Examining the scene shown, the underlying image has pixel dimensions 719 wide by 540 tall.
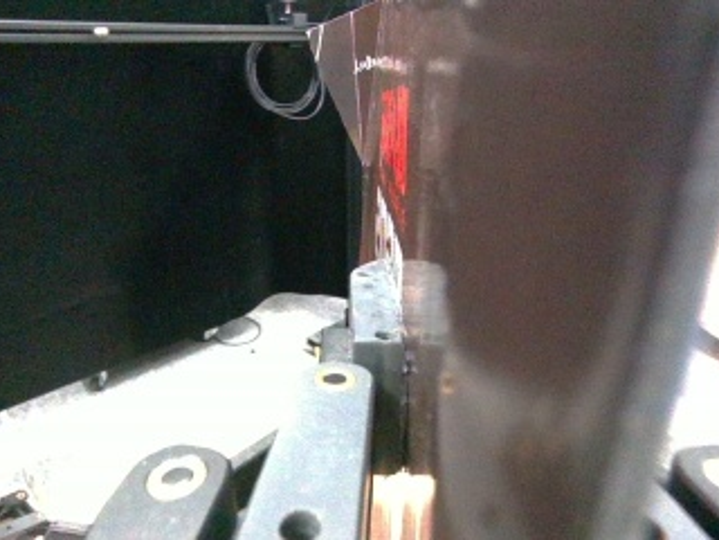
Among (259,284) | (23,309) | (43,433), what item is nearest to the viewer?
(23,309)

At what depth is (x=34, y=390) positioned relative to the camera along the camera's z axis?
1327mm

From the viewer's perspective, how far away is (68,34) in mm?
1014

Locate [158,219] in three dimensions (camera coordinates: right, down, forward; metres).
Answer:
(-0.579, -0.146, 1.402)

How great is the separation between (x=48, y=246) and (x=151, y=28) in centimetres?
58.9

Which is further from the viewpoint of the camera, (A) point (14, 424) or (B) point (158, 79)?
(A) point (14, 424)

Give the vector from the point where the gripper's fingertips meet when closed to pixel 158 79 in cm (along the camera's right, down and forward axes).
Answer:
(-52.7, -49.6, 113.9)

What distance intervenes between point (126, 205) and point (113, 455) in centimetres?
68.0

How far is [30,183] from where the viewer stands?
1136 millimetres

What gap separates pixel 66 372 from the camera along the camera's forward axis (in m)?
1.374

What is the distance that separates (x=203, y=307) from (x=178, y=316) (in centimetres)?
8.7

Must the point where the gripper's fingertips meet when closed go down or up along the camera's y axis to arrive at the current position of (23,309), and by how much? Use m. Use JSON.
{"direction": "down", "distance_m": 0.094}

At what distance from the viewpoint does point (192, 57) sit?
1291 mm

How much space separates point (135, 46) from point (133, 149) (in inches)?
9.96

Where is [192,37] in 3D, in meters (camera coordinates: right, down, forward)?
(-0.402, -0.560, 1.166)

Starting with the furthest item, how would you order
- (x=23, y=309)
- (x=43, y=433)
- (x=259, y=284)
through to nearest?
(x=259, y=284), (x=43, y=433), (x=23, y=309)

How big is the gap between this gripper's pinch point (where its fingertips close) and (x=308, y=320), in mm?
1849

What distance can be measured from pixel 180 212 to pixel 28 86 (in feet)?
1.607

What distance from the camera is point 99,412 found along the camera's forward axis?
1.484 metres

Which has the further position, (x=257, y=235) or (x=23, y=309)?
(x=257, y=235)

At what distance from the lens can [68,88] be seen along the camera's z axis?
1117 mm

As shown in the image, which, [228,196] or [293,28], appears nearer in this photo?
[293,28]

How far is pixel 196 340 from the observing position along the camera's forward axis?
1.851 m

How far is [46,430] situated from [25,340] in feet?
1.058

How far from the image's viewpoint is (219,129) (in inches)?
56.18

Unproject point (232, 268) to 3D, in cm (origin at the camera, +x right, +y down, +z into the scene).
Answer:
(-43.0, -0.4, 165.7)
